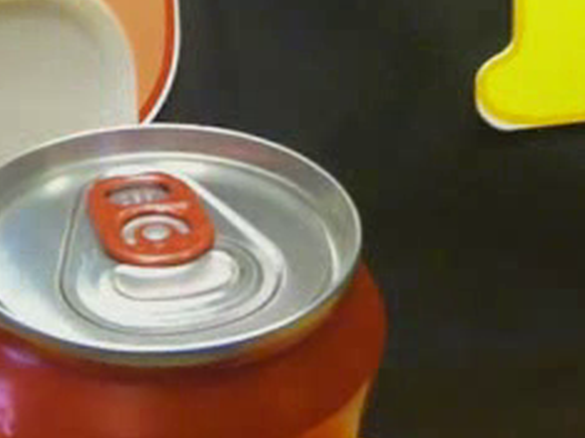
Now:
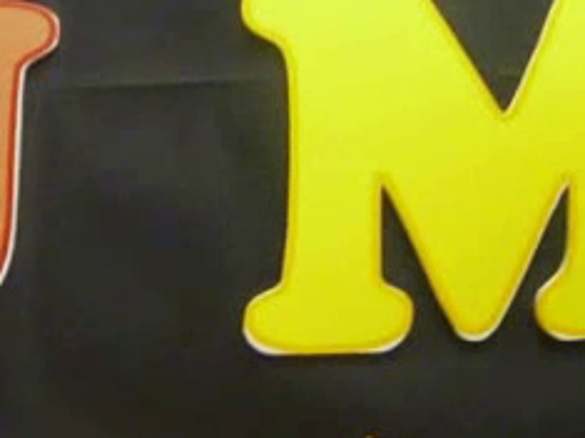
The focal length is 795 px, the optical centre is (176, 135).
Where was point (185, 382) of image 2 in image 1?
[403, 174]
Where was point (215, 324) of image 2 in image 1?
[433, 101]
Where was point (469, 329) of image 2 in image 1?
out of view
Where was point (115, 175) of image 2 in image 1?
out of view
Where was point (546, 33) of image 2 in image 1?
out of view
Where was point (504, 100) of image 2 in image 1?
out of view
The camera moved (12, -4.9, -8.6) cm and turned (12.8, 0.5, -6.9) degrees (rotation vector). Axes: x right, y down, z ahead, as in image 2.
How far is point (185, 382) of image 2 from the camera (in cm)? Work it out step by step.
Match in image 1: (403, 174)
Lens distortion: too large to triangulate
Depth by eye ≈ 52.1 cm
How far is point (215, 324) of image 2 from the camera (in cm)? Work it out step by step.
Match in image 1: (433, 101)
Lens distortion: too large to triangulate
Depth by eye ≈ 52.3 cm
